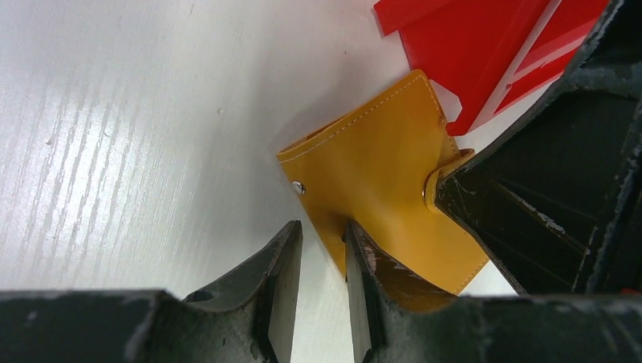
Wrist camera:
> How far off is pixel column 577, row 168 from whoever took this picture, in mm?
About 86 mm.
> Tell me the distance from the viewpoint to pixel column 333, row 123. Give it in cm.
About 15.1 cm.
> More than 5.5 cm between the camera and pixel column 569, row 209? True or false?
True.
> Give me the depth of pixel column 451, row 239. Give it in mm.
About 168 mm.
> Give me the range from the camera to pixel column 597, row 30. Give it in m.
About 0.072 m.
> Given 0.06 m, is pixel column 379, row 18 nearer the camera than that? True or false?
False.
